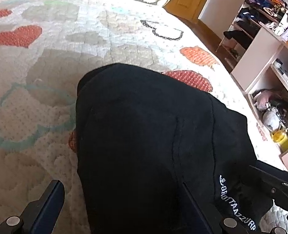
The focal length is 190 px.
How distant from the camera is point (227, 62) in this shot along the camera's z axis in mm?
2033

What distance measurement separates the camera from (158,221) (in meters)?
0.101

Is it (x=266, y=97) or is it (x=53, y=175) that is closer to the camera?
(x=53, y=175)

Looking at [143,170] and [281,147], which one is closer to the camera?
[143,170]

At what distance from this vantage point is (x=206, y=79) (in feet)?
1.079

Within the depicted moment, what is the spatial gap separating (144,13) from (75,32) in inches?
10.71

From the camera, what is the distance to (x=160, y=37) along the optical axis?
0.390 metres

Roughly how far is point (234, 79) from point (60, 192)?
184.8cm

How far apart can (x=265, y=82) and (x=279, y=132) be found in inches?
18.52

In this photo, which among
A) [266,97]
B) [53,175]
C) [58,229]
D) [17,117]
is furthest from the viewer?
[266,97]

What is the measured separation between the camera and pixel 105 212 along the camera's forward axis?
3.96 inches

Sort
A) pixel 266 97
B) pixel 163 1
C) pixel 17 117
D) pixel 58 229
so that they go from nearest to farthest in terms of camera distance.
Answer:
pixel 58 229
pixel 17 117
pixel 163 1
pixel 266 97

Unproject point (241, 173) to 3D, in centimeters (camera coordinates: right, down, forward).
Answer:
(9.6, 5.1, 16.1)

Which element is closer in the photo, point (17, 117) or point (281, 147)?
point (17, 117)

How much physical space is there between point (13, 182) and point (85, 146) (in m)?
0.071

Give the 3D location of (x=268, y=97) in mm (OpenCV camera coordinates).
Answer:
(1059, -189, 1360)

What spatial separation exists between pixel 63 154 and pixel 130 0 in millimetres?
604

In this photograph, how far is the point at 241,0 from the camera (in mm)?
1997

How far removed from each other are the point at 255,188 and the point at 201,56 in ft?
1.005

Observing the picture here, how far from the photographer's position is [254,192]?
15.2 cm

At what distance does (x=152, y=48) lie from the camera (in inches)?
13.14

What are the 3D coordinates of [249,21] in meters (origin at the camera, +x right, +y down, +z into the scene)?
(1.202, -1.085, 1.695)

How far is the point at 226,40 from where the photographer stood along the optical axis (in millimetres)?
2086
